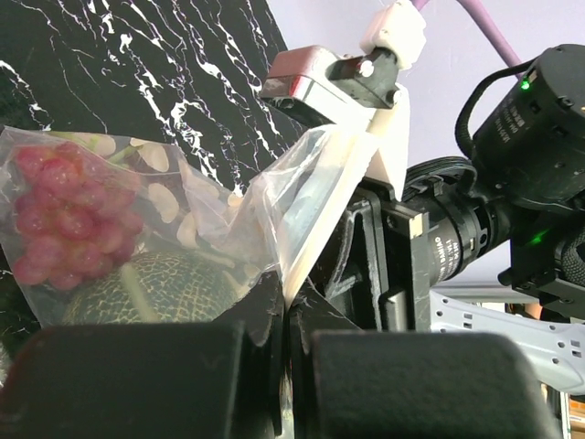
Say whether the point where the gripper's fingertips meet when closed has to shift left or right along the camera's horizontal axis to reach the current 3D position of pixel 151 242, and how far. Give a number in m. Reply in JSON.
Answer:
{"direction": "left", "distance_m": 0.099}

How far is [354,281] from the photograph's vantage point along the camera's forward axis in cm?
16.1

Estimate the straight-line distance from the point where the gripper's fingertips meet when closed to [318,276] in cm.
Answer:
1.8

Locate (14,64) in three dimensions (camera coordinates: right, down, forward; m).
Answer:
(-0.209, -0.118, 0.264)

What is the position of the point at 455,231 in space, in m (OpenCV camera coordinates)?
(0.084, 0.005, 0.184)

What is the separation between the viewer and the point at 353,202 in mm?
148

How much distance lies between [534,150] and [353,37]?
46.6 centimetres

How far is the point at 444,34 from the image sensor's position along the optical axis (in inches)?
19.70

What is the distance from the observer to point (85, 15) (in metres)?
0.310

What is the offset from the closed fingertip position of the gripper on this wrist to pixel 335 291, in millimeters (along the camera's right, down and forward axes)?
(20, 11, 7)

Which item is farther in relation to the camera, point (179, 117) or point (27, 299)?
point (179, 117)

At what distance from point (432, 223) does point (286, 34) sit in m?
0.478

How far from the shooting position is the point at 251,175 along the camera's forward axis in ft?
1.485

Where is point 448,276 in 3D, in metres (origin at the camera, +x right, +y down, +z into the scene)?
(0.082, 0.029, 0.189)

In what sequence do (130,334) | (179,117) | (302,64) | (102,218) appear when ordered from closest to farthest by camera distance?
(130,334)
(302,64)
(102,218)
(179,117)

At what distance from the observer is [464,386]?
0.102 ft

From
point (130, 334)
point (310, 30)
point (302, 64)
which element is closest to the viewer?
point (130, 334)

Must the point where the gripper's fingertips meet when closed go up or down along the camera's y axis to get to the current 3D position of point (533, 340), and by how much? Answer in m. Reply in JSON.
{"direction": "down", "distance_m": 0.102}

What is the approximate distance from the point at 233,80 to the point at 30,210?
28.6cm

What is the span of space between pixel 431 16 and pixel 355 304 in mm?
489

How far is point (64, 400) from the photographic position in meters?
0.030

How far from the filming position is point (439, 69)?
0.529m

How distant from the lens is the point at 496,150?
0.563 feet

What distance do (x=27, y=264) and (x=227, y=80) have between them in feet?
0.986

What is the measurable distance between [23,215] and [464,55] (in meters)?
0.556

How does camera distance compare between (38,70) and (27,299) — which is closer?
(27,299)

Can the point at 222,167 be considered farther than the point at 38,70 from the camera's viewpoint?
Yes
